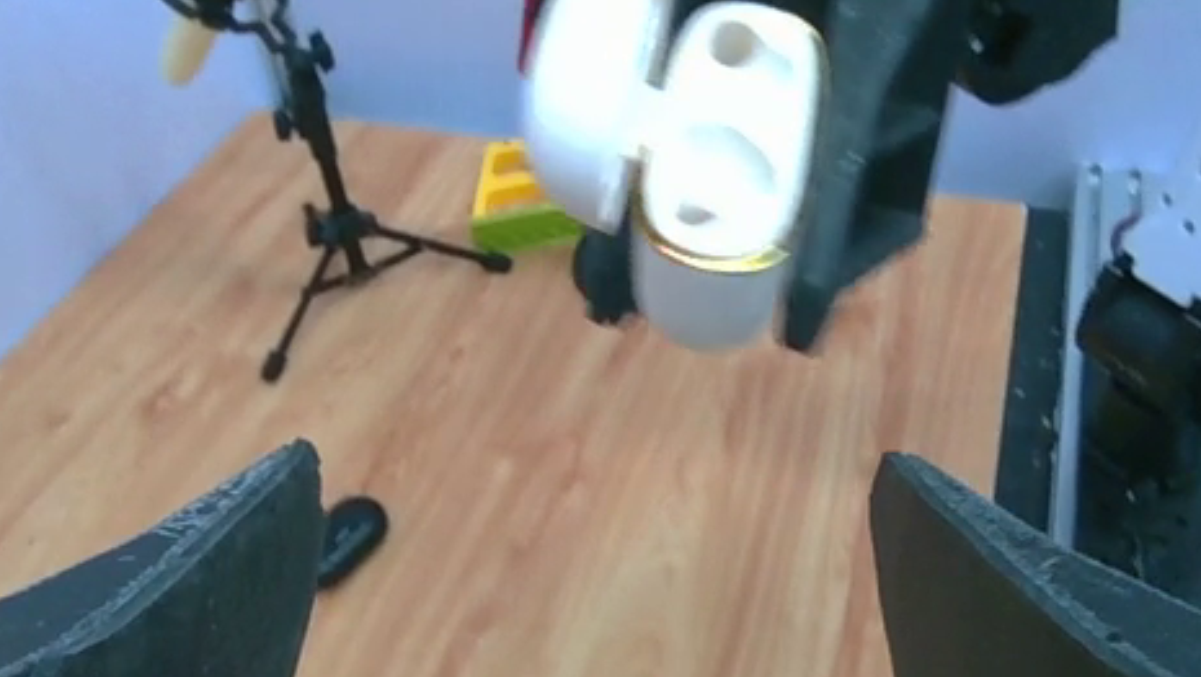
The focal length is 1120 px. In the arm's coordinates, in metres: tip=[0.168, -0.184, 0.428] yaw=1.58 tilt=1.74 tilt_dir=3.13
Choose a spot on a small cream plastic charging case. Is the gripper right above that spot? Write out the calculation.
Small cream plastic charging case: pixel (680, 148)
Spot straight below the gripper: below the picture
Offset right in the picture ≈ 0.014 m
Offset up in the picture ≈ 0.028 m
Picture right, in the arm's axes = (cos(yaw), sin(yaw)) = (cos(1.58), sin(1.58)) = (-0.009, 1.000)
Picture up, in the arm's axes = (-sin(yaw), cos(yaw)) = (-1.000, -0.009)
Move = offset right · picture right + offset up · picture up = 0.014 · (-0.009, 1.000) + 0.028 · (-1.000, -0.009) = (-0.028, 0.014) m
Goal = tip + move = (0.168, -0.184) + (-0.028, 0.014) = (0.140, -0.170) m
Distance to move = √((-0.028)² + 0.014²) = 0.031 m
Lined up (within 0.02 m)? 0.031 ≥ 0.02, so no
